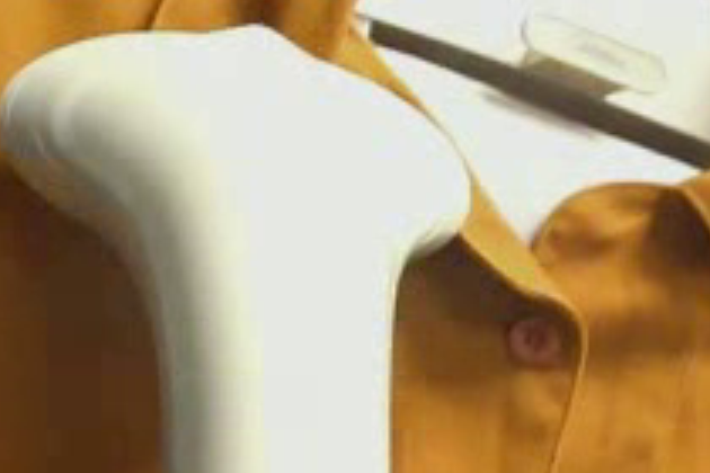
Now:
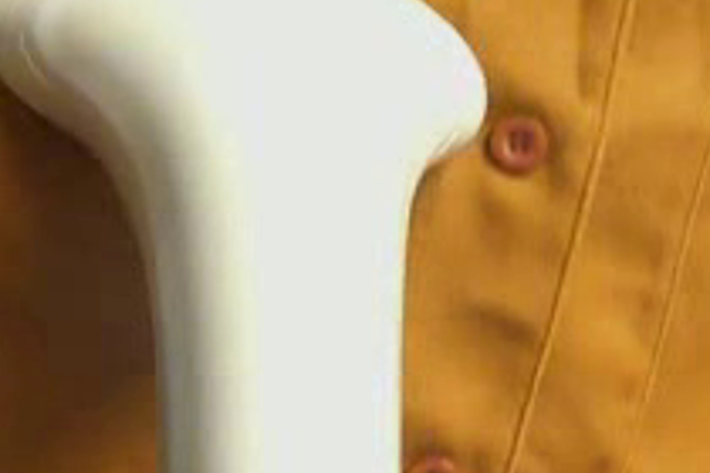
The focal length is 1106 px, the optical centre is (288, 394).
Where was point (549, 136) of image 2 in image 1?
out of view
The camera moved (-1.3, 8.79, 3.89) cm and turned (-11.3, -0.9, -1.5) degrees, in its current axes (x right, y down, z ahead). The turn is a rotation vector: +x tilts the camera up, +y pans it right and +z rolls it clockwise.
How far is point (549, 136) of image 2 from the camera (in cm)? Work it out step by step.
In image 1: out of view, so can't triangulate
Depth ≈ 25.8 cm
